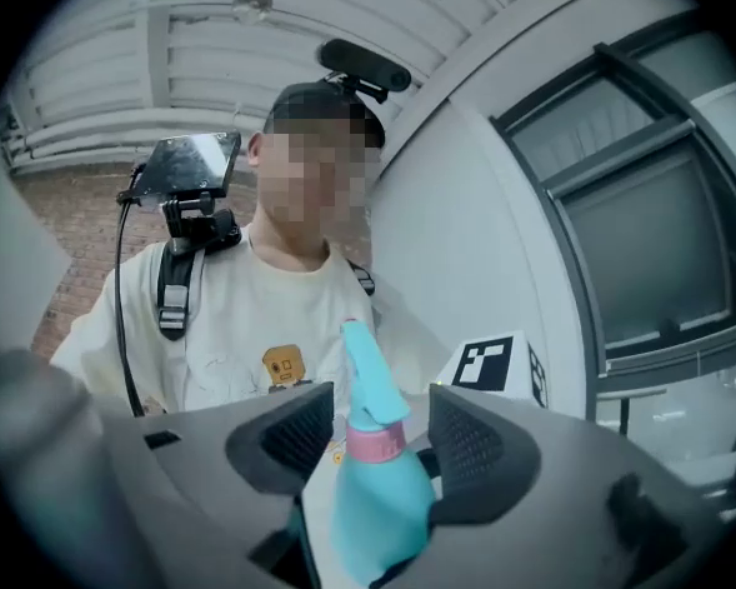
Hey, which is nearer the camera, the surface at (x=499, y=279) or the surface at (x=386, y=198)?
A: the surface at (x=386, y=198) B: the surface at (x=499, y=279)
Answer:
B
Hey, which is nearer the camera, the surface at (x=309, y=349) or the surface at (x=474, y=234)?
A: the surface at (x=309, y=349) B: the surface at (x=474, y=234)
Answer:
A
Hey, which is nearer the camera, the surface at (x=502, y=169) or the surface at (x=354, y=271)?
A: the surface at (x=502, y=169) B: the surface at (x=354, y=271)
Answer:
B
